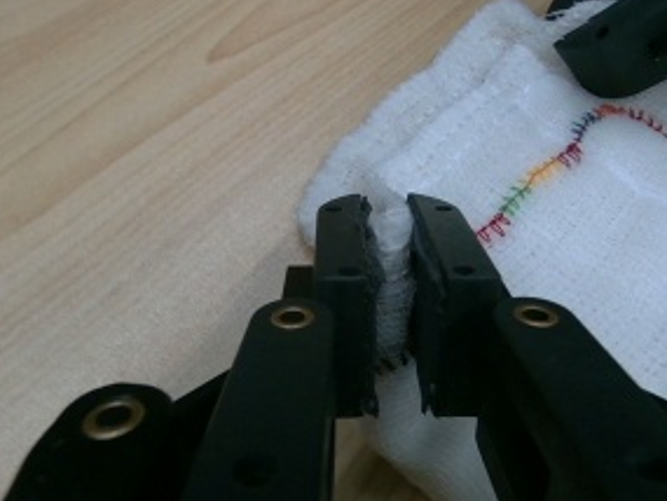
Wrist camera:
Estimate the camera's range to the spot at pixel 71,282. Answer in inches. 4.4 inches
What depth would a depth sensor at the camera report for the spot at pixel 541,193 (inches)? 4.1 inches
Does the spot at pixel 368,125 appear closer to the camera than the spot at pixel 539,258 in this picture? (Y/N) N
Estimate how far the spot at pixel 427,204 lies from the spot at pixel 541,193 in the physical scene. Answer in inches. 1.1 inches
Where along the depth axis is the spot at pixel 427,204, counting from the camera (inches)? 3.8 inches
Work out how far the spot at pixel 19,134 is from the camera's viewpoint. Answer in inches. 5.0 inches
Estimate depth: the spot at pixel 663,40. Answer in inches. 4.5 inches
